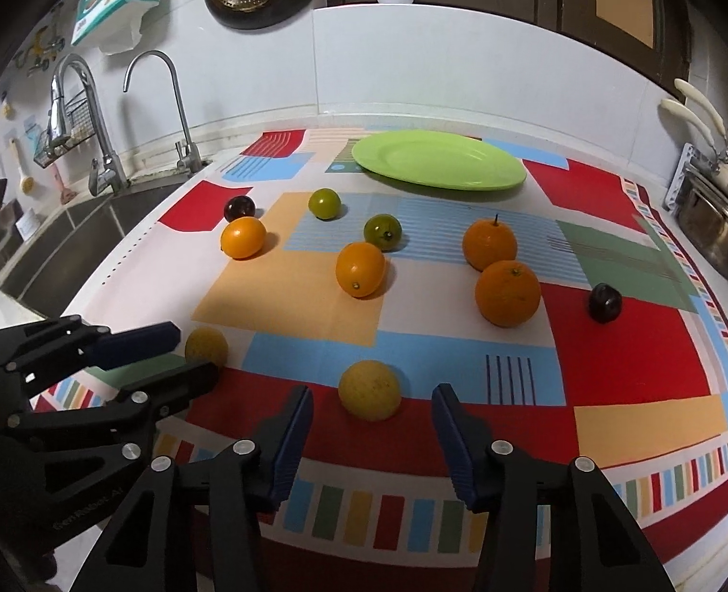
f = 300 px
I want to know how far the point at 136,406 is from the camera. Give it in inches. Reply in plain English.
Answer:
The depth is 3.2 in.
How far are the point at 597,221 and the point at 309,498 from each other in inches? Reply in plain English.
Answer:
Straight line: 15.3 in.
Kindly provide the distance between the point at 236,457 and the point at 389,231. Give it in inches. Reply in plain English.
Answer:
6.8 in or so.
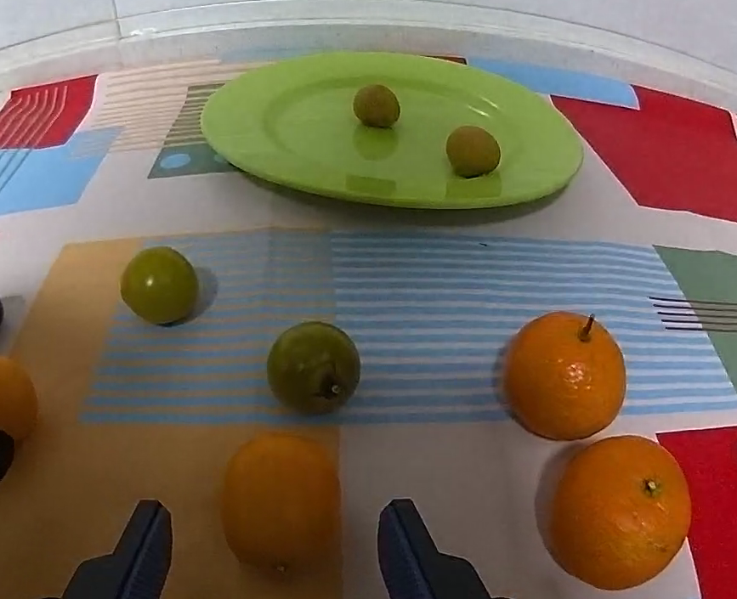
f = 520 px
I want to know how far the point at 623,427 is from the camera. Give it in inches. Reply in plain English.
Answer:
The depth is 6.4 in.
How far are the point at 623,427 and the point at 577,472 from each other in inches? Reply in plain English.
Answer:
Straight line: 2.0 in.
Kindly provide the distance between the point at 159,340 and the point at 60,101. Give it in inches. Reply in plain English.
Answer:
11.4 in or so.
